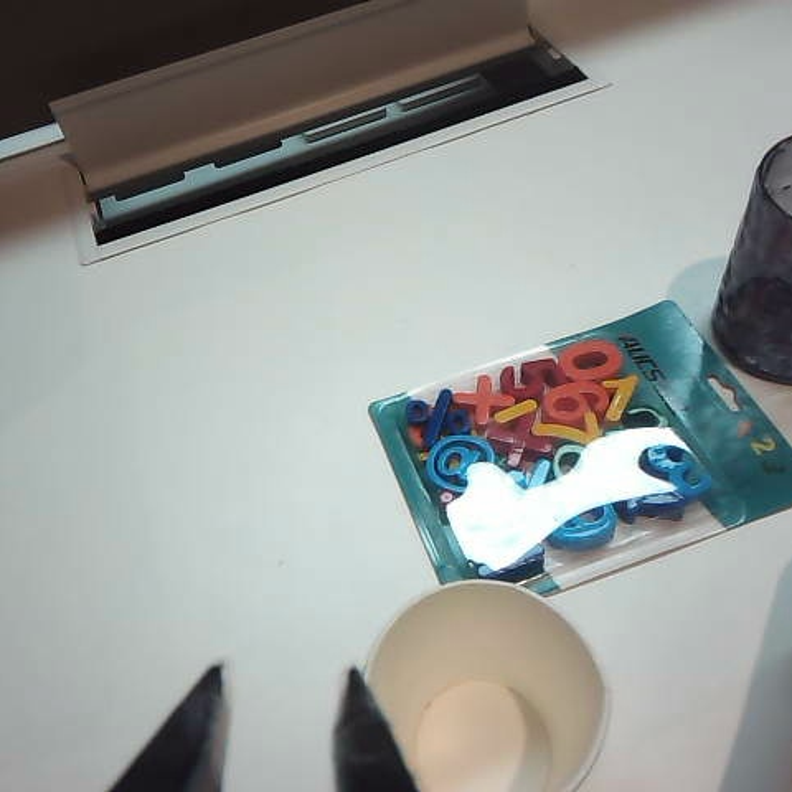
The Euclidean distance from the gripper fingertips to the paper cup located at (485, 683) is 235mm.
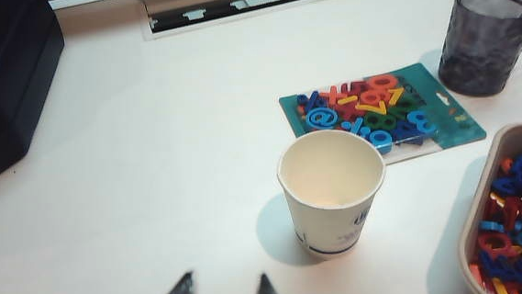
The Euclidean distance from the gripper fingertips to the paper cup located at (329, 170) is 254mm.
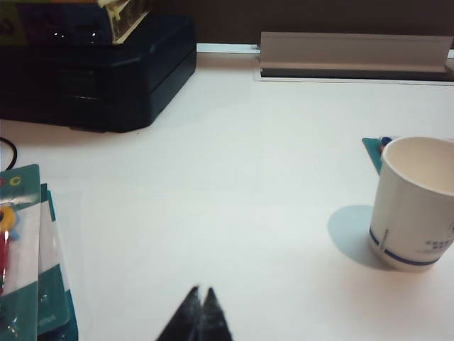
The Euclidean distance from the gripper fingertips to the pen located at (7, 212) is 215mm.
